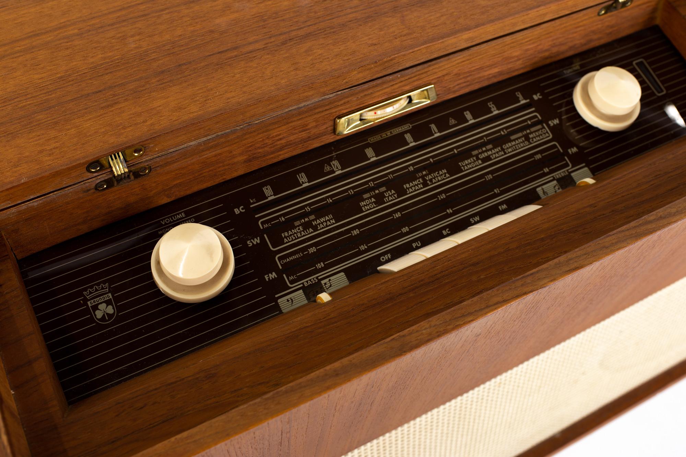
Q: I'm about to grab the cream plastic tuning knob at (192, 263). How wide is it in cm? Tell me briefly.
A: The cream plastic tuning knob at (192, 263) measures 4.4 centimeters across.
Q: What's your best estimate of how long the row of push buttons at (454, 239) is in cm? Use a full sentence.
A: The object referred to as the row of push buttons at (454, 239) is roughly 9.8 centimeters long.
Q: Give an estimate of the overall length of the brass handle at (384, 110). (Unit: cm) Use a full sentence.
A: In the real world, the longest dimension of the brass handle at (384, 110) is about 6.6 centimeters.
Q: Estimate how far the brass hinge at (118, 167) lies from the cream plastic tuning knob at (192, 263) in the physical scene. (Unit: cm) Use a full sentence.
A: The real-world distance between the cream plastic tuning knob at (192, 263) and the brass hinge at (118, 167) is approximately 6.4 centimeters.
